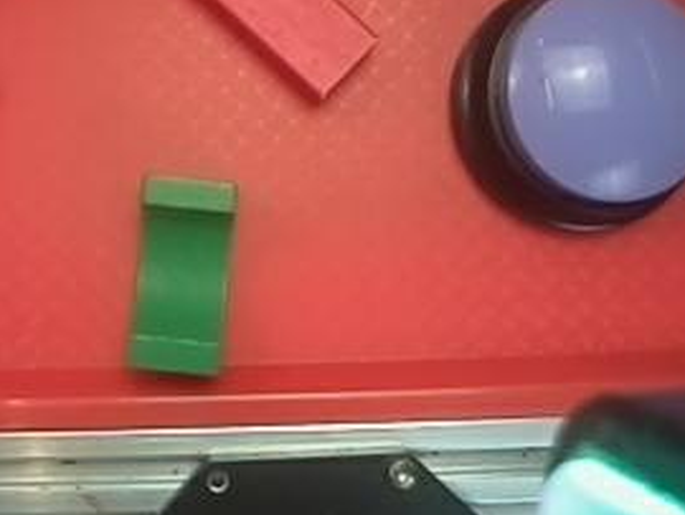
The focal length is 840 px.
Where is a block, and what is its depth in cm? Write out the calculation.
Pixel: (183, 277)
Opposite edges: (173, 375), (193, 180)
Span in the image = √((193 − 173)² + (375 − 180)²) = 196 px
Real span ≈ 6.1 cm
Depth = focal length × real span ÷ span in the image = 840 × 6.1 ÷ 196 = 26.1 cm
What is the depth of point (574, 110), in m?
0.26
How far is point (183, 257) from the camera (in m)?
0.27
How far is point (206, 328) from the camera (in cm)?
26.9
